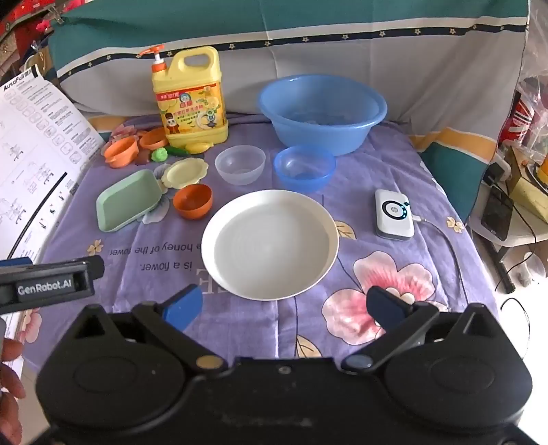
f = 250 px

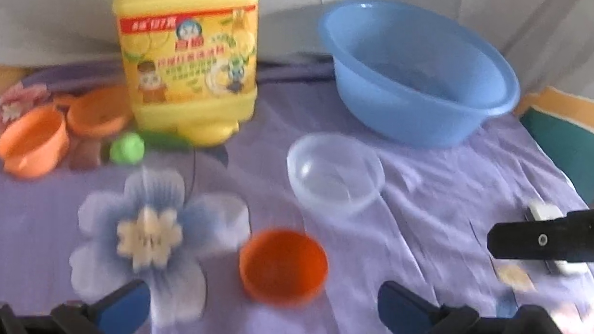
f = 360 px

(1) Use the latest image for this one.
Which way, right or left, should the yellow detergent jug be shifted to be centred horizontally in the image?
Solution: right
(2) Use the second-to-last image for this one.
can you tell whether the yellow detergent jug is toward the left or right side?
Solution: left
